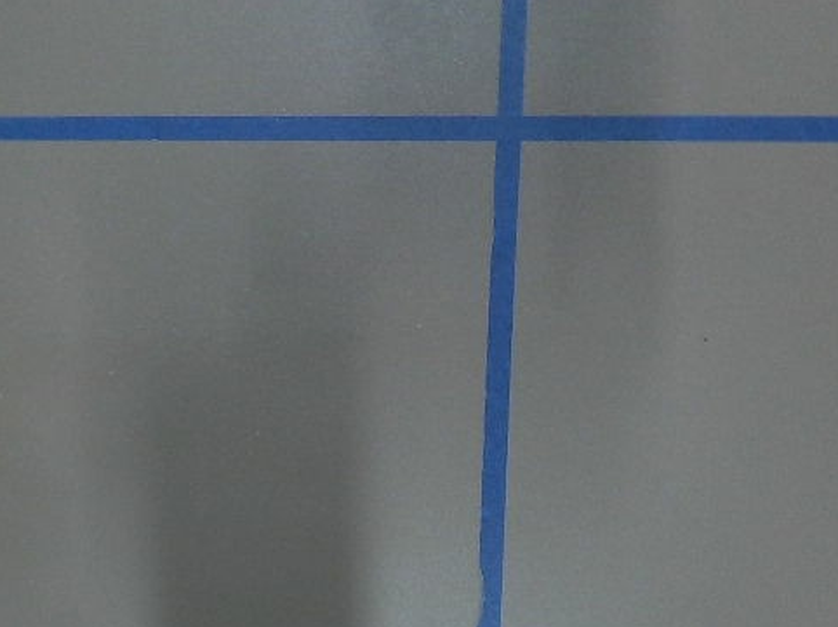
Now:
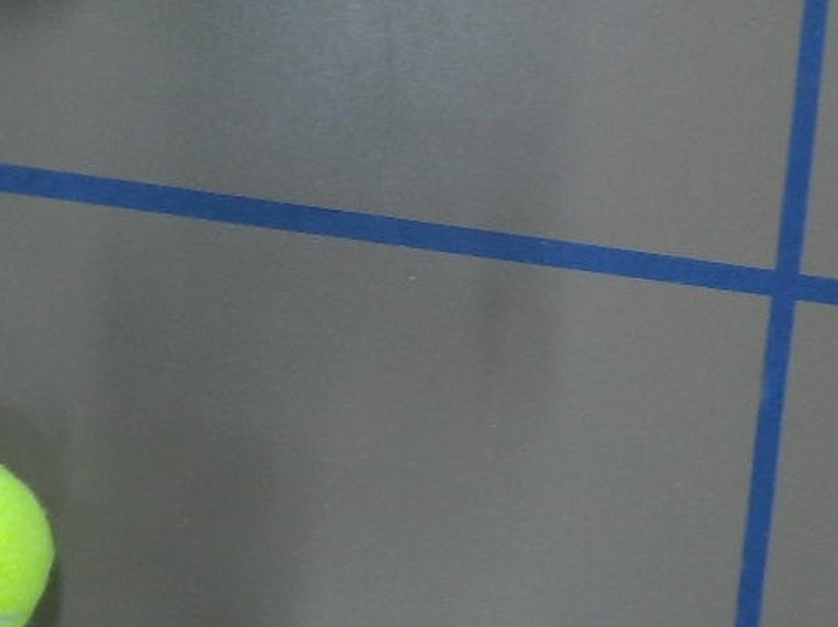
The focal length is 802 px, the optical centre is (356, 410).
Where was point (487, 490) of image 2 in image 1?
[245, 347]
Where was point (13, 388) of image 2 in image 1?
out of view
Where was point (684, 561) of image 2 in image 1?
[432, 398]
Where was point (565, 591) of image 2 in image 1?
[324, 432]
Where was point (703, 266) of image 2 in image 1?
[425, 121]
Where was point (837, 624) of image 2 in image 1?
[590, 447]
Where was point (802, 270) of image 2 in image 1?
[523, 111]
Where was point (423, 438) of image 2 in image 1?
[184, 306]
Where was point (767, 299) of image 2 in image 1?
[491, 144]
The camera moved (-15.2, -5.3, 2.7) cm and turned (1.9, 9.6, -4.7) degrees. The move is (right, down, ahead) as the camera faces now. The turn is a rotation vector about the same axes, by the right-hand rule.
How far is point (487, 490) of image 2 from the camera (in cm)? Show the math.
Same point in image 1: (245, 347)
Lens distortion: small
Corrected for the turn = (245, 347) rotated by (-1.9, -9.6, 4.7) degrees = (109, 357)
Shift in x = 109 - 487 = -378 px
Pixels from centre = 109 - 356 = -247 px
Depth = (focal length · move right - pixels from centre · move ahead) / shift = (802 · (-15.2) - (-247) · 2.7) / (-378) = (-12190.4 - (-666.9)) / (-378) = -11523.5 / (-378) = 30.5 cm
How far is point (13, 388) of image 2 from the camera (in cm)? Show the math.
Same point in image 1: out of view, so can't triangulate
Estimated depth ≈ 29.0 cm
